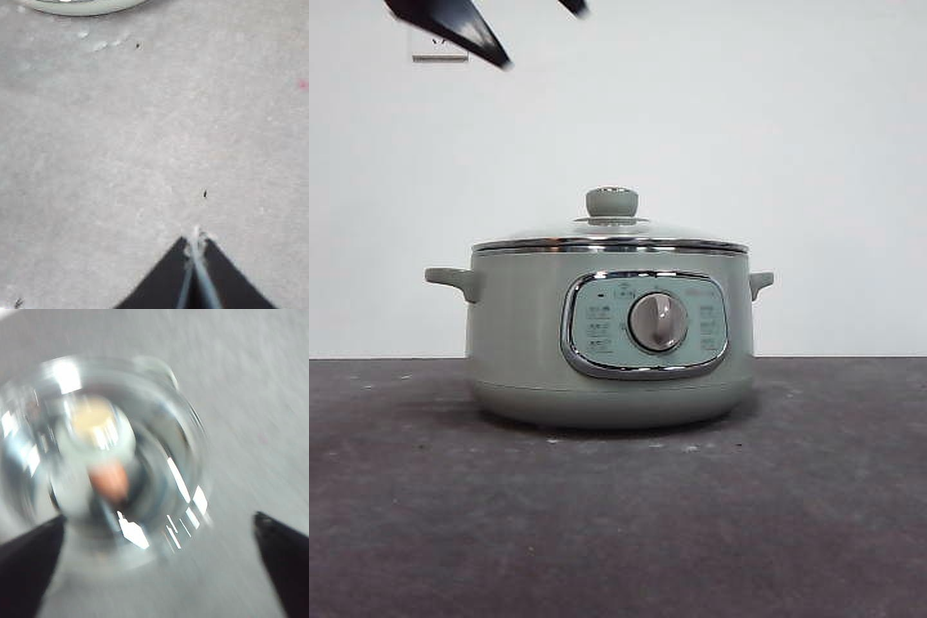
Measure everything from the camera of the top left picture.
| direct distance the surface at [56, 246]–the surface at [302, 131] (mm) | 218 |
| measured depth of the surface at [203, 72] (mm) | 460 |
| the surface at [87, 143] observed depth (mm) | 446 |
